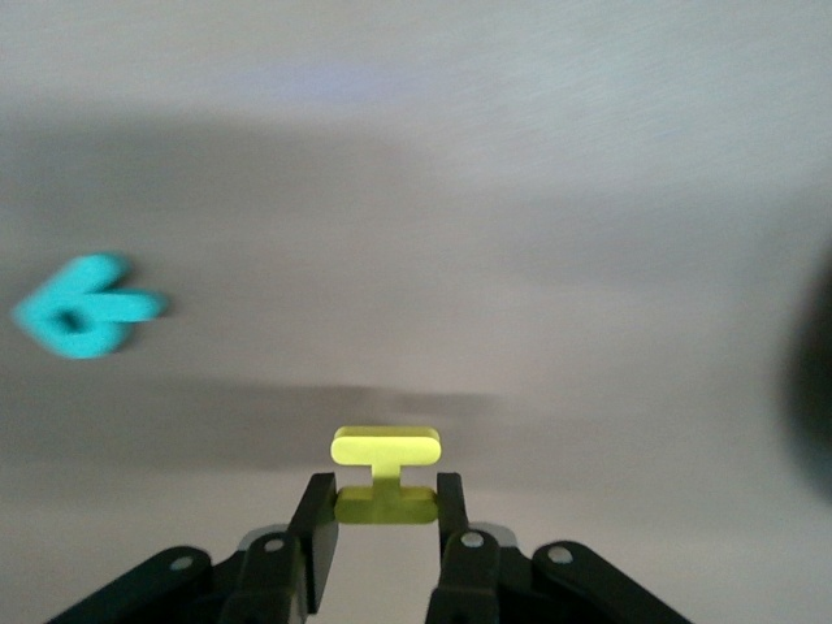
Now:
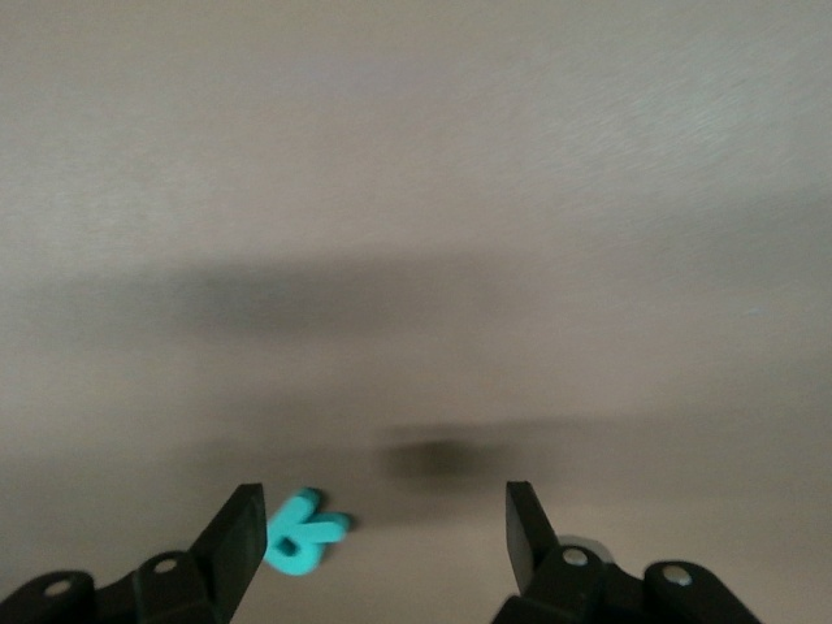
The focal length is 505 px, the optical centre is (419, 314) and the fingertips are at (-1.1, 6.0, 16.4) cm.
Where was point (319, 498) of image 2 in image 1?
[126, 269]
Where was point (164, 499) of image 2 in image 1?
out of view
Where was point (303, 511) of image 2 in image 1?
[100, 278]
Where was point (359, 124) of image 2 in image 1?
out of view
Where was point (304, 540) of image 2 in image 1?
[97, 316]
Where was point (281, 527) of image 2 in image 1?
[61, 294]
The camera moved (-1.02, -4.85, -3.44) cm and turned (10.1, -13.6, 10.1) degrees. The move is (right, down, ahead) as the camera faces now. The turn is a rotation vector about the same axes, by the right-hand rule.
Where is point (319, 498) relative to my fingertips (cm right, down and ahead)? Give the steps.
Same point in image 1: (126, 269)
Lens distortion: small
Corrected for the turn = (126, 269) rotated by (-10.1, 13.6, -10.1) degrees = (272, 396)
Parallax in y = 396 - 498 = -102 px
Pixels from centre = 396 - 314 = 82 px
Depth = (focal length * move down - pixels from centre * move ahead) / parallax = (505 * (-4.85) - 82 * (-3.44)) / (-102) = (-2449.25 - (-282.08)) / (-102) = -2167.17 / (-102) = 21.2 cm
Right of the camera = (x - centre x) * depth / focal length = (319 - 419) * 21.2 / 505 = -4.2 cm
Down from the camera = (y - centre y) * depth / focal length = (498 - 314) * 21.2 / 505 = 7.7 cm
Offset = (right, down, depth) - fingertips = (-4.2, 7.7, 21.2) - (-1.1, 6.0, 16.4) = (-3.1, 1.7, 4.8) cm
Between the fingers? no
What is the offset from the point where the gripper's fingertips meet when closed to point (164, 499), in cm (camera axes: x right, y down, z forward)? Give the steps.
Same point in image 1: out of view, so can't triangulate
Depth ≈ 21.5 cm
Right of the camera ≈ -11.0 cm
Down from the camera ≈ 8.0 cm
Offset = (right, down, depth) - fingertips = (-11.0, 8.0, 21.5) - (-1.1, 6.0, 16.4) = (-9.9, 2.0, 5.1) cm
Between the fingers? no
